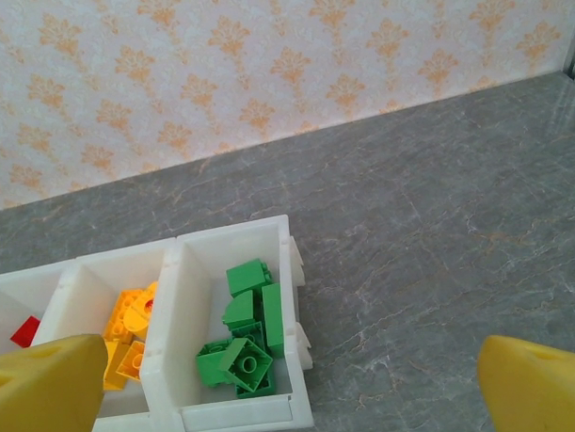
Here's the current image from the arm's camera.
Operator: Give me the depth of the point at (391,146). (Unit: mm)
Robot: Approximately 512 millimetres.
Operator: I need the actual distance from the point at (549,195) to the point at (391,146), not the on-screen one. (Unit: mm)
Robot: Approximately 197 millimetres.
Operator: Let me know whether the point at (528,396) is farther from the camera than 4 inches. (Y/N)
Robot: N.
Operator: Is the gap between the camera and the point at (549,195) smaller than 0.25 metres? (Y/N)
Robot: N.
